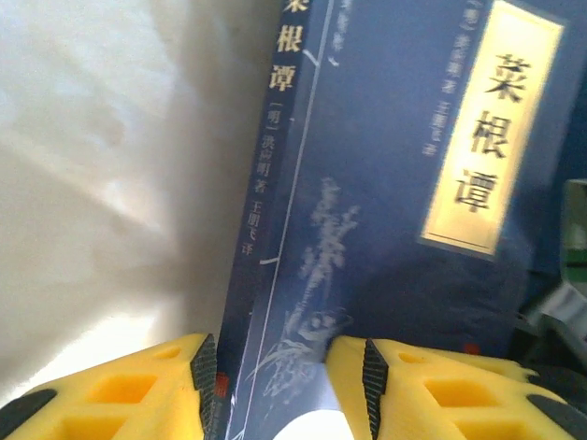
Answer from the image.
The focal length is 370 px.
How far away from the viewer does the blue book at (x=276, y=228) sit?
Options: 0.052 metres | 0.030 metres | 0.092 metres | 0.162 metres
0.092 metres
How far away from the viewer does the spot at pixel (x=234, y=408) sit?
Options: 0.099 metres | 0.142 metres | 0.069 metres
0.099 metres
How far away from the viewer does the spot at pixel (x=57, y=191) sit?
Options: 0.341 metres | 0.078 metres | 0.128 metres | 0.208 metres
0.078 metres
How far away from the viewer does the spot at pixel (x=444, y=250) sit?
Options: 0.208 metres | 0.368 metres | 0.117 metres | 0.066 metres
0.117 metres
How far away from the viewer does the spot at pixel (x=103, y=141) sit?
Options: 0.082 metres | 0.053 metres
0.082 metres
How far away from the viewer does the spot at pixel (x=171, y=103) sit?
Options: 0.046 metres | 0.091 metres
0.091 metres
